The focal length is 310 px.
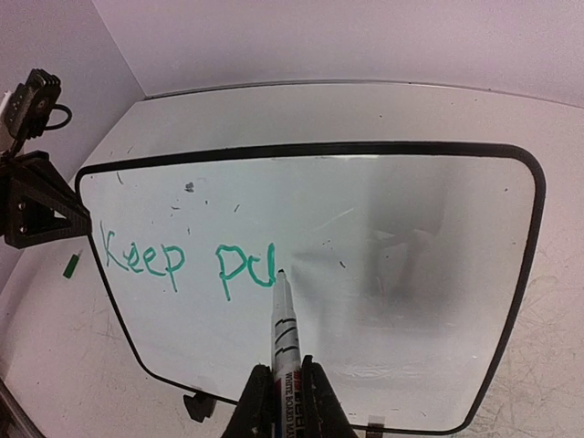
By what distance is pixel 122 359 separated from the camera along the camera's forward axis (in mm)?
314

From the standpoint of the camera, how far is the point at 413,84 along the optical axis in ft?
1.585

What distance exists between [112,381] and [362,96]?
554mm

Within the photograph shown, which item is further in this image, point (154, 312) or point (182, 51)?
point (182, 51)

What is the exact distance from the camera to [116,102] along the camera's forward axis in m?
0.709

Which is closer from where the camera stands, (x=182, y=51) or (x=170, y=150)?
(x=170, y=150)

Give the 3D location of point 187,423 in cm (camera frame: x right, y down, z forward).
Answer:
(-9.6, 20.1, 25.5)

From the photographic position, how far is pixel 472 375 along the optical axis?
15.5cm

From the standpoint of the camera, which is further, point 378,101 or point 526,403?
point 378,101

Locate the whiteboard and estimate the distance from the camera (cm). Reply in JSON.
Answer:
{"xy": [401, 228], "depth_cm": 13.9}

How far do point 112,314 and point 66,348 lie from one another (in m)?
0.099

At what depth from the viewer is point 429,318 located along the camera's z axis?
151mm

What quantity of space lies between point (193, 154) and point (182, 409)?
0.835 ft

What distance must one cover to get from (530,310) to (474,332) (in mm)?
159

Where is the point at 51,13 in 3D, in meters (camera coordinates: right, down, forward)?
(-0.526, -0.465, 0.463)

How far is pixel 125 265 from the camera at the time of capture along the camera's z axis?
210 millimetres

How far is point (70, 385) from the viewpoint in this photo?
30.4 cm

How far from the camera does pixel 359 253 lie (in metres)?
0.150
